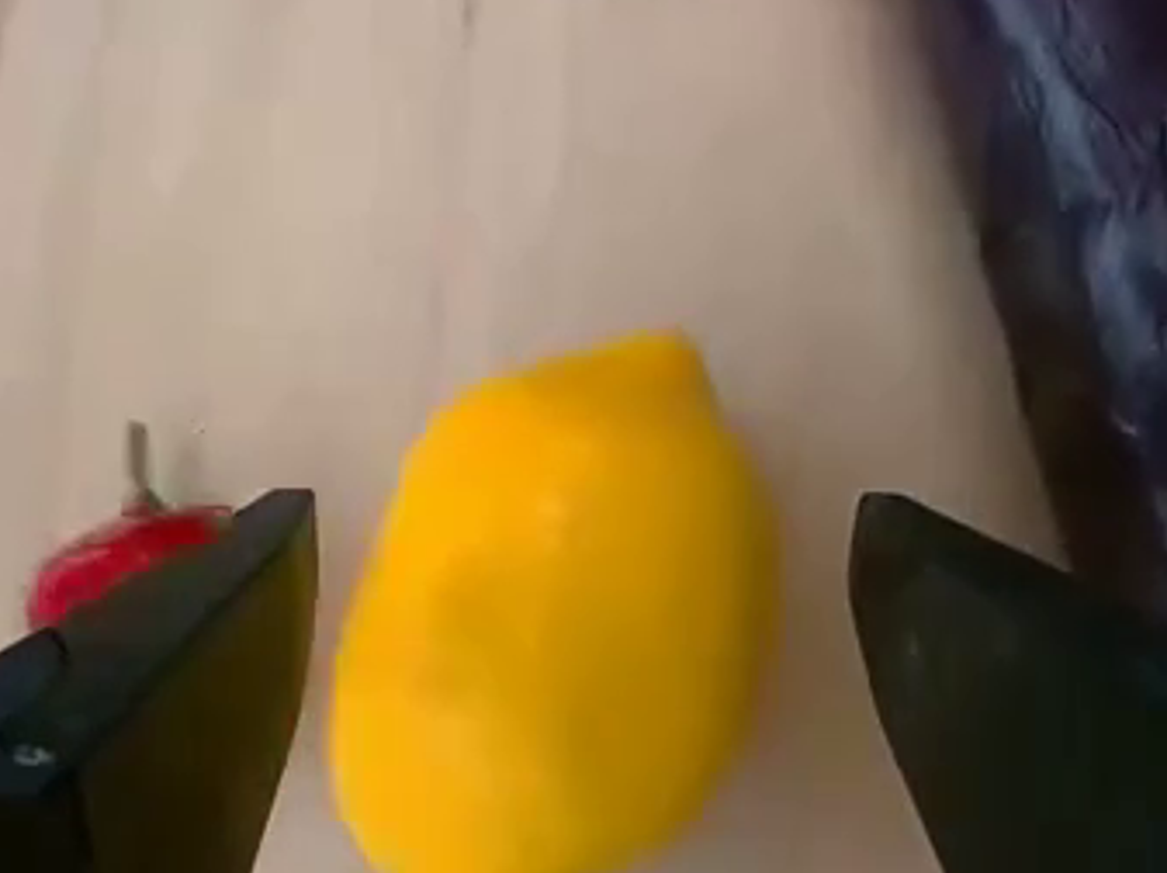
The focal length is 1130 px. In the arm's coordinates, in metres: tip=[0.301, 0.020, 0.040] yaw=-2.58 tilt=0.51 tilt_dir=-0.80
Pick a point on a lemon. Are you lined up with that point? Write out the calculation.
Lemon: at (552, 621)
Going straight down, the gripper lands at: (600, 539)
Offset right in the picture ≈ -0.006 m
Offset up in the picture ≈ -0.009 m
Picture right, in the arm's axes = (cos(yaw), sin(yaw)) = (cos(-2.58), sin(-2.58)) = (-0.846, -0.533)
Picture up, in the arm's axes = (-sin(yaw), cos(yaw)) = (0.533, -0.846)
Move = offset right × picture right + offset up × picture up = -0.006 × (-0.846, -0.533) + (-0.009) × (0.533, -0.846) = (0.000, 0.011) m
Goal = tip + move = (0.301, 0.020) + (0.000, 0.011) = (0.301, 0.031) m
Distance to move = √(0.000² + 0.011²) = 0.011 m
Lined up (within 0.02 m)? 0.011 < 0.02, so yes
